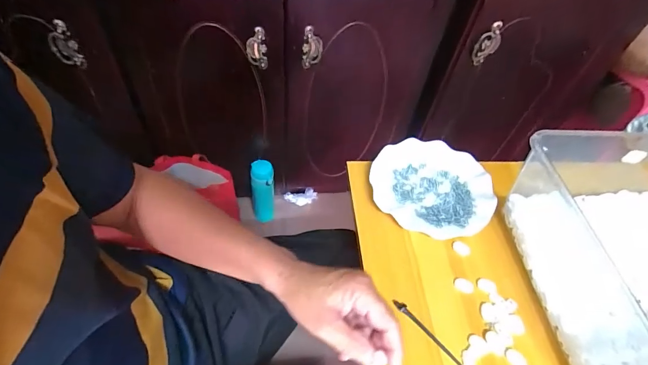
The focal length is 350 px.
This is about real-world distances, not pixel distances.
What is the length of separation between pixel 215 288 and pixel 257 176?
0.47 m

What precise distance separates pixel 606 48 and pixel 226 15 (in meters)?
0.79

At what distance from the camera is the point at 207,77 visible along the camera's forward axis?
752 mm

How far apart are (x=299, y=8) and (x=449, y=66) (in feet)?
1.19

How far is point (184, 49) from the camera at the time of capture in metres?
0.69

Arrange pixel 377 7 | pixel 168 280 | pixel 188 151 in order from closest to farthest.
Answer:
pixel 168 280, pixel 377 7, pixel 188 151

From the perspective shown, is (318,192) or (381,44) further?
(318,192)

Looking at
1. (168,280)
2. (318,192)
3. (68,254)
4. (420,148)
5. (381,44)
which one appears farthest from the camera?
(318,192)

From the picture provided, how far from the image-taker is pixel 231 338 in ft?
1.59

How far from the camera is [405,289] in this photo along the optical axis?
466 mm

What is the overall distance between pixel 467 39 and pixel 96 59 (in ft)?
2.40

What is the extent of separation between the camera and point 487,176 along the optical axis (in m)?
0.57

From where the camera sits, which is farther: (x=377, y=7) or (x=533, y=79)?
(x=533, y=79)

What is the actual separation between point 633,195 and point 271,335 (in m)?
0.57

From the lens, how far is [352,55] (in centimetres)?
79.8

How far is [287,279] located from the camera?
0.34 m

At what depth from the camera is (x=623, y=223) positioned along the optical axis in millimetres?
520

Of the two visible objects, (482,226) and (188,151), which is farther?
(188,151)

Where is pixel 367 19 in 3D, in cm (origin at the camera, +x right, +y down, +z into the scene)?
(8.4, -32.5, 72.1)

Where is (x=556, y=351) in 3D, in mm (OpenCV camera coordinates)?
(280, 205, 434)

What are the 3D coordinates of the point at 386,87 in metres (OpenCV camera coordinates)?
(0.151, -0.230, 0.876)

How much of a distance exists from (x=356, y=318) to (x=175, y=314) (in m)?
0.24

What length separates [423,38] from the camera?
792 mm
